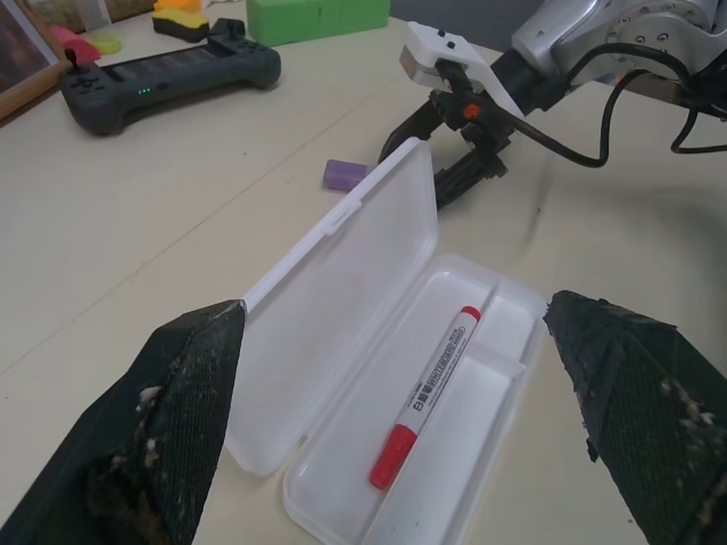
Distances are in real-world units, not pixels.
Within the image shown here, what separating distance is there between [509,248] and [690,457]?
29.6 cm

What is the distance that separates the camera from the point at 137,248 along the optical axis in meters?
0.323

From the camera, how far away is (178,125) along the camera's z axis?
431 mm

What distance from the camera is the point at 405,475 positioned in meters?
0.230

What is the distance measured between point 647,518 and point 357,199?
17.2 centimetres

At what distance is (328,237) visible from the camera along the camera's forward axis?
8.10 inches

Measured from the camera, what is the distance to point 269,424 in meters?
0.206

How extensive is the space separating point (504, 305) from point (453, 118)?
0.455 ft

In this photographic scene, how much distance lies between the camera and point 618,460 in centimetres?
7.7

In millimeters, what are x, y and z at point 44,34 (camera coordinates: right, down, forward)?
(-316, -237, 441)

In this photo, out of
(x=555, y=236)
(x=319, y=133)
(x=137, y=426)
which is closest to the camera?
(x=137, y=426)

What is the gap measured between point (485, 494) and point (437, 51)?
0.259 metres

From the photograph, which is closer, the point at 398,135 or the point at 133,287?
the point at 133,287

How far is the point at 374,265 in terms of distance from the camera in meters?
0.260

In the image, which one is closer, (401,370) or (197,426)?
(197,426)

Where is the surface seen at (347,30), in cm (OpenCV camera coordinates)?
(-2.2, -33.0, 60.8)

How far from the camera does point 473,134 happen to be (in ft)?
1.056

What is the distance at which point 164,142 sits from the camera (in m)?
0.412

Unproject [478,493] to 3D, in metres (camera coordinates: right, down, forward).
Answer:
(0.058, 0.111, 0.224)

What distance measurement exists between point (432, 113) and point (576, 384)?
1.034 ft

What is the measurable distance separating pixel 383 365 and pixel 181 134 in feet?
0.992

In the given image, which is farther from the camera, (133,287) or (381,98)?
(381,98)

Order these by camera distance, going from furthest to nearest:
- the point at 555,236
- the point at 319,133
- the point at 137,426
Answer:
the point at 319,133
the point at 555,236
the point at 137,426
